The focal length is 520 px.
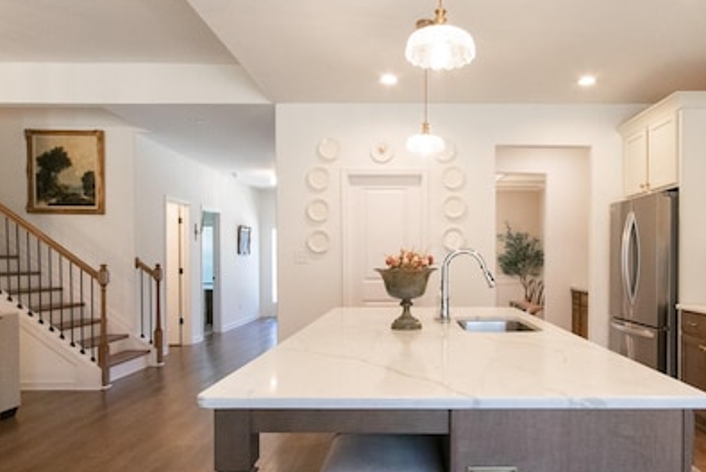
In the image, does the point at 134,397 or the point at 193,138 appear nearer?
the point at 134,397

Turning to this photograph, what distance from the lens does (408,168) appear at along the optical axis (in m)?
4.70

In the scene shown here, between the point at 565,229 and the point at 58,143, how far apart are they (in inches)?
224

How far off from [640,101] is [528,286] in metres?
3.25

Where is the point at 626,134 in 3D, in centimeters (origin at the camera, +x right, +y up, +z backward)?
(243, 89, -436)

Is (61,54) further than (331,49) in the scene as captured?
Yes

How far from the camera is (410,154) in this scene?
15.4ft

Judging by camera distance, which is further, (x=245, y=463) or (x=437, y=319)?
(x=437, y=319)

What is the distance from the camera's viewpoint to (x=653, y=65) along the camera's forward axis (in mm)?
3535

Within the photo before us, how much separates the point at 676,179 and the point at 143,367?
560 cm

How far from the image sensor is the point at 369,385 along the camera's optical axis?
52.4 inches

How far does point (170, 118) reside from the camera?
17.8 ft

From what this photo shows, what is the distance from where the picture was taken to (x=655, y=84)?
3.96 metres

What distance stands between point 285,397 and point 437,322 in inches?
59.2

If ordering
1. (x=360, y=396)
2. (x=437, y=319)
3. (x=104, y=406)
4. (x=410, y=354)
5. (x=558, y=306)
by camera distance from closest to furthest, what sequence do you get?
(x=360, y=396) < (x=410, y=354) < (x=437, y=319) < (x=104, y=406) < (x=558, y=306)

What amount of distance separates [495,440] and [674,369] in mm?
3069

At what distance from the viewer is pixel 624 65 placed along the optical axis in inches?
140

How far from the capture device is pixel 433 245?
470cm

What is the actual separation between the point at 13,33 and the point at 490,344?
415cm

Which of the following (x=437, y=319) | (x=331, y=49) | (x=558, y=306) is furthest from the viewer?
(x=558, y=306)

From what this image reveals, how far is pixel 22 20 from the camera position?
3.95 m

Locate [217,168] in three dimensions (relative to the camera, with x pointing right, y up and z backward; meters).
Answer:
(-2.01, 1.01, -8.43)

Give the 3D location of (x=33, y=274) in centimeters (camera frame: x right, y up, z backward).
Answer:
(-328, -41, -603)
